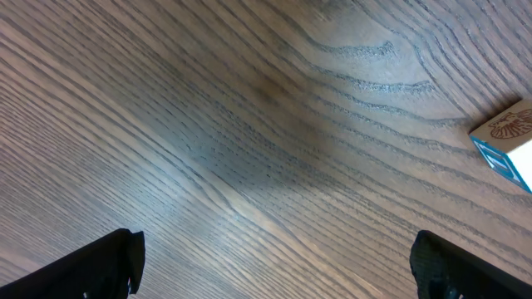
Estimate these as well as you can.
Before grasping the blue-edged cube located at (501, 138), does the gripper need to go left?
no
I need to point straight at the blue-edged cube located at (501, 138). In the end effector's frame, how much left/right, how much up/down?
Right: 11.5 cm / up: 2.0 cm.
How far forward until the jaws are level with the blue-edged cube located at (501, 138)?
Approx. 4.8 cm.
